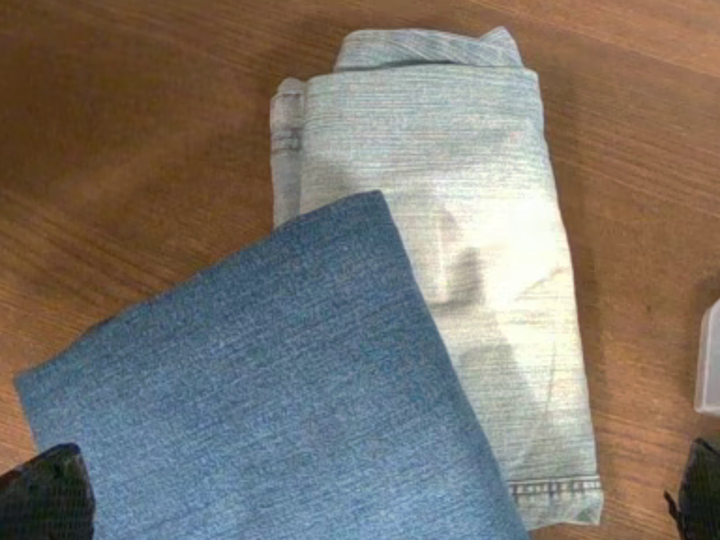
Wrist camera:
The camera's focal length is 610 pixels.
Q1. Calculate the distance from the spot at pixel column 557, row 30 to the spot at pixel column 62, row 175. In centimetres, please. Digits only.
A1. 32.9

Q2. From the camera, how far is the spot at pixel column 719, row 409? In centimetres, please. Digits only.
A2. 29.7

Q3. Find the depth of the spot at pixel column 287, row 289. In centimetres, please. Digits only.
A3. 23.5

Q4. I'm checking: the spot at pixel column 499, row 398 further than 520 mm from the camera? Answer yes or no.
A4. No.

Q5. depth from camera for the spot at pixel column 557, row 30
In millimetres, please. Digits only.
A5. 405

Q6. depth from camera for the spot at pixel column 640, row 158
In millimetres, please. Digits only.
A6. 370

